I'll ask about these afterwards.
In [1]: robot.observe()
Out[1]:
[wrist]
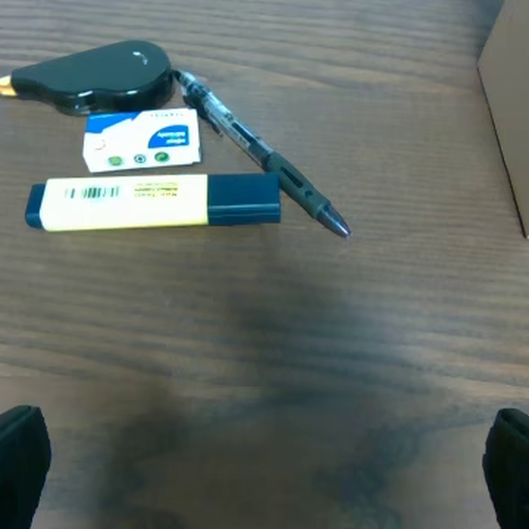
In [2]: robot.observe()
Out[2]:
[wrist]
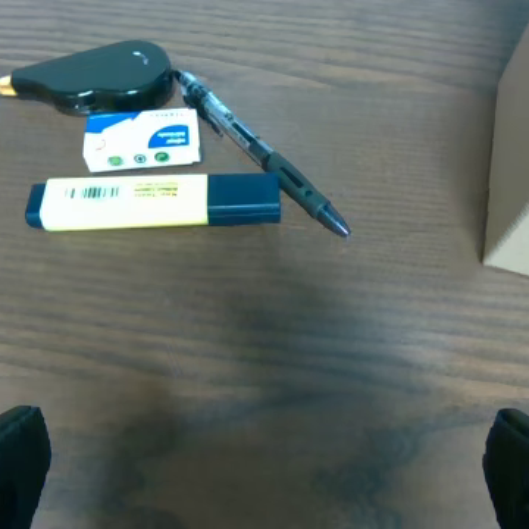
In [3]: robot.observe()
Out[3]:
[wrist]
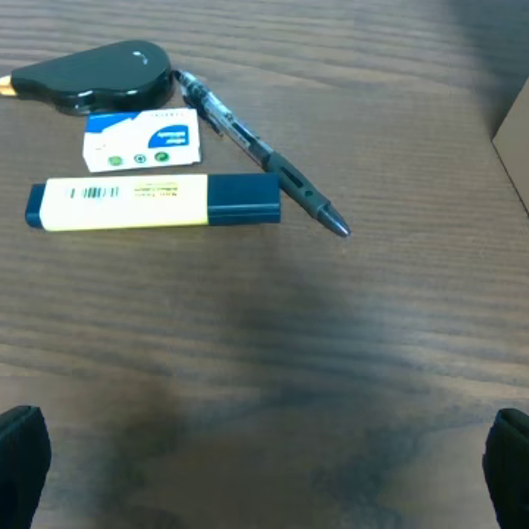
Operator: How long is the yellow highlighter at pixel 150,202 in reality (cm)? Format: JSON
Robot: {"result_cm": 11}
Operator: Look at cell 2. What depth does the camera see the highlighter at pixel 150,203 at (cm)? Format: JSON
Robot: {"result_cm": 22}
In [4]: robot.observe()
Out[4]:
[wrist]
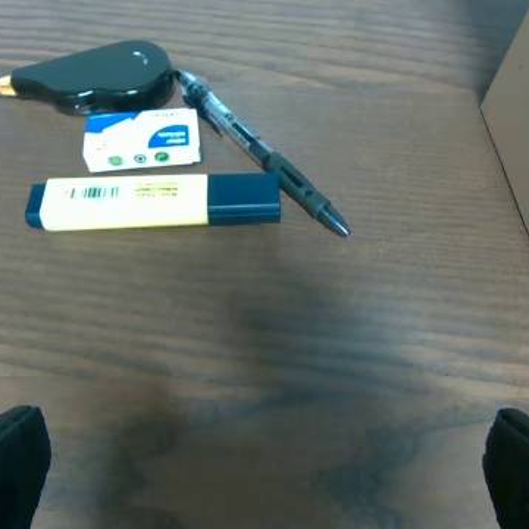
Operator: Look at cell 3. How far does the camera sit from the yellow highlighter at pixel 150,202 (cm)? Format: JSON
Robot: {"result_cm": 22}
